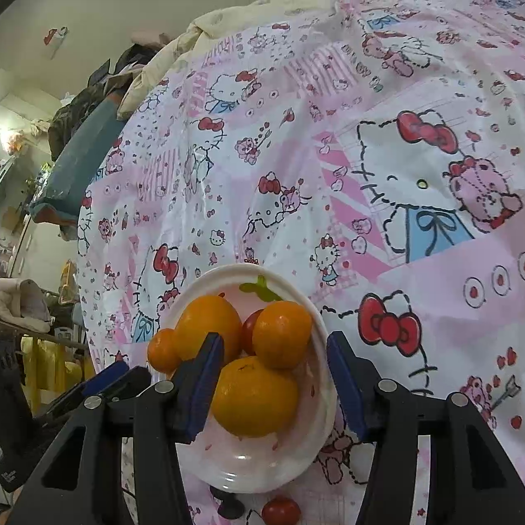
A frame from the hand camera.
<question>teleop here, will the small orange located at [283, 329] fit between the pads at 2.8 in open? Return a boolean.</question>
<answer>True</answer>
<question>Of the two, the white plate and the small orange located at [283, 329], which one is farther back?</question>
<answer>white plate</answer>
